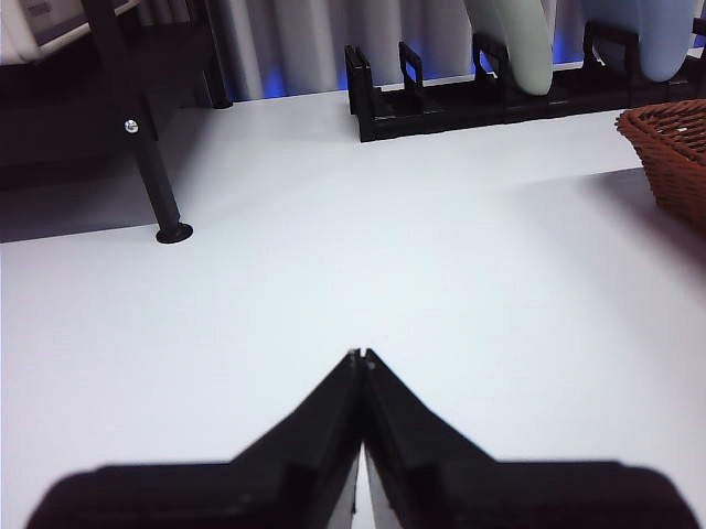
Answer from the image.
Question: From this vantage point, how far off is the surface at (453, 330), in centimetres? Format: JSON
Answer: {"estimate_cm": 29.1}

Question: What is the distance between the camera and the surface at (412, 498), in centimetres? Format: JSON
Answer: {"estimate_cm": 6.9}

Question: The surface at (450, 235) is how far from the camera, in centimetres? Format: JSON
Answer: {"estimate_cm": 37.9}

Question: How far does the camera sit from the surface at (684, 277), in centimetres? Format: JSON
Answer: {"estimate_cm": 31.4}

